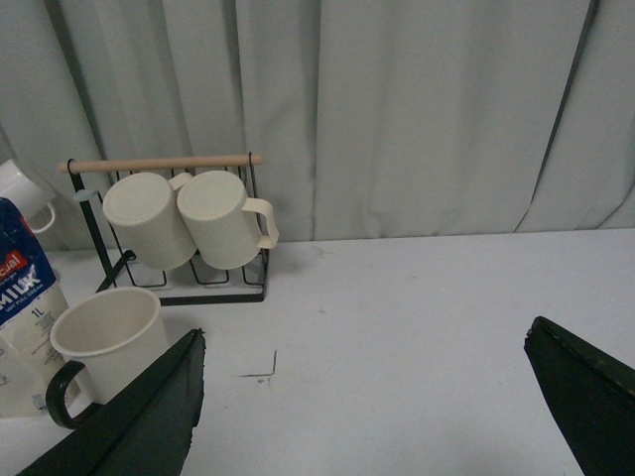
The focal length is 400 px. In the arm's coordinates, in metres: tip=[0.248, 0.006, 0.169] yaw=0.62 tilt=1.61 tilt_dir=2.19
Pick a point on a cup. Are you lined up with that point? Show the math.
Cup: pixel (140, 203)
Going straight down, the gripper lands: below the image
Gap right in the image ≈ -0.200 m
Gap up in the image ≈ 0.310 m
Image right, in the arm's axes = (cos(yaw), sin(yaw)) = (cos(0.62), sin(0.62)) = (0.814, 0.581)
Image up, in the arm's axes = (-sin(yaw), cos(yaw)) = (-0.581, 0.814)
Move = gap right × image right + gap up × image up = -0.200 × (0.814, 0.581) + 0.310 × (-0.581, 0.814) = (-0.343, 0.136) m
New position = tip + move = (0.248, 0.006) + (-0.343, 0.136) = (-0.095, 0.142) m
Length of the move = √((-0.343)² + 0.136²) = 0.369 m
Lined up (within 0.02 m)? 0.369 ≥ 0.02, so no
